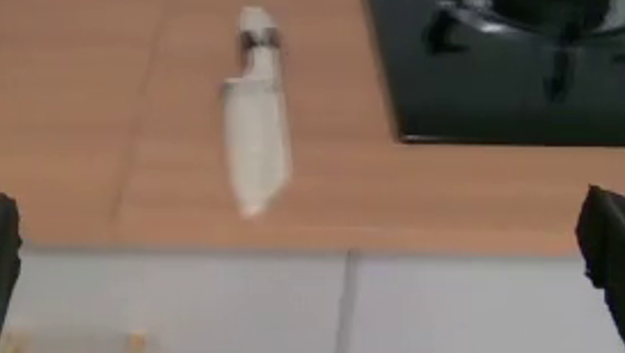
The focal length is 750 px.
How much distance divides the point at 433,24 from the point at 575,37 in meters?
0.13

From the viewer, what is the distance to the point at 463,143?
22.90 inches

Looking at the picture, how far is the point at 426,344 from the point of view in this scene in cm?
60.3

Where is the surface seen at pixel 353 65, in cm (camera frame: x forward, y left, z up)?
(66.4, -3.3, 9.5)

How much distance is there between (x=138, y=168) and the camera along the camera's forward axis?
0.53m

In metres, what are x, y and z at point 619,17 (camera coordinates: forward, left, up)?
(0.746, -0.287, 0.149)

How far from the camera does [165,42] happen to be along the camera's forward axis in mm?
681

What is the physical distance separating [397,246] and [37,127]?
0.28 metres

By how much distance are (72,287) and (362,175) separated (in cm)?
22.3

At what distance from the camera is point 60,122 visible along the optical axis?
0.57m

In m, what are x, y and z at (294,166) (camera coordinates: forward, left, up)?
(0.543, 0.015, 0.007)

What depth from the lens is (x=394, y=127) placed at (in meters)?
0.59

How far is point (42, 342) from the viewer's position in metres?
0.56

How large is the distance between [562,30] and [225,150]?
14.13 inches

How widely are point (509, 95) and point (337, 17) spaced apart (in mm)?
192

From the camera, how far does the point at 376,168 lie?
54.9 centimetres

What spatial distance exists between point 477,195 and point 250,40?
24.6 cm

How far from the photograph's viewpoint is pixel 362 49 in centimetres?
68.8
